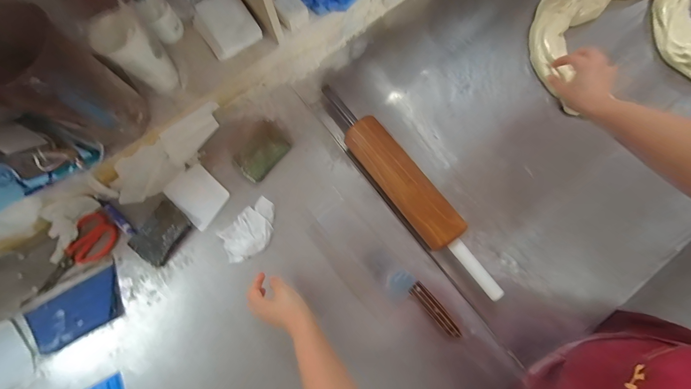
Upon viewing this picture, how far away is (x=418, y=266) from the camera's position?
0.576 metres

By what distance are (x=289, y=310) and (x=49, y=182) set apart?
50.3 cm

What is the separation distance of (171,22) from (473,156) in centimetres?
69.1

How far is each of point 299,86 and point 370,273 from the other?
44.8 cm

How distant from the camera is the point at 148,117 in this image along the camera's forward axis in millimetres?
576

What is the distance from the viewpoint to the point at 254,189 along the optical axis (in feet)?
2.002

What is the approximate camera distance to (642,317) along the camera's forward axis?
548mm

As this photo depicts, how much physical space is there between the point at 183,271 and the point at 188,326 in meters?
0.106

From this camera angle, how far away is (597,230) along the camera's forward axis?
570 millimetres

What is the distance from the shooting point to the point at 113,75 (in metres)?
0.510

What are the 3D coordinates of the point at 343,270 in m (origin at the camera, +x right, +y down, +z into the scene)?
(-0.003, 0.148, 0.568)

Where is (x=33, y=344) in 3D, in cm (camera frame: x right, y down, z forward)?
(-59.5, 28.5, 55.4)

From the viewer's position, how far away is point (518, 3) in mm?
1434

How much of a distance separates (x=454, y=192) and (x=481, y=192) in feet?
0.175

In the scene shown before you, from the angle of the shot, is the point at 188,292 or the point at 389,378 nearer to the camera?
the point at 389,378

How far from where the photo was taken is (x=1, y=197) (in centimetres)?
46.0

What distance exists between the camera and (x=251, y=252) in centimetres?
57.9

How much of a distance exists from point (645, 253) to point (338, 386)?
1.999 ft

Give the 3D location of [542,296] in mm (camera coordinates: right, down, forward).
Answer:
(381, 196, 561)

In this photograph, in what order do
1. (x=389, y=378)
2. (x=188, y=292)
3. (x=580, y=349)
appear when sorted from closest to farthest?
(x=580, y=349) → (x=389, y=378) → (x=188, y=292)

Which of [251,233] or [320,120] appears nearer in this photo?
[251,233]

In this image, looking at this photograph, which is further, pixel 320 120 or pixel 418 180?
pixel 320 120

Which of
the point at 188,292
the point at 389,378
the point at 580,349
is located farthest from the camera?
the point at 188,292
